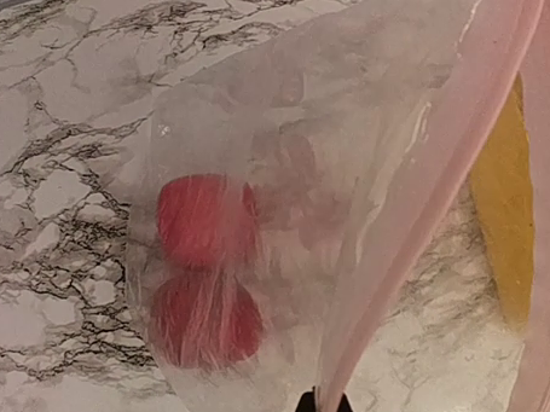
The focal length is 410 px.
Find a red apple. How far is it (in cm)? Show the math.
Pixel: (207, 215)
Endpoints: (159, 226), (256, 216)
Apparent size = √((256 - 159)² + (226 - 216)²) = 98 px
Real size ≈ 7.9 cm
Distance from the camera = focal length × real size / apparent size = 410 × 7.9 / 98 = 33.1 cm
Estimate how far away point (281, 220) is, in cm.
32.9
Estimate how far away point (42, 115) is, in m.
0.325
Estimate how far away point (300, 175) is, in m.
0.338
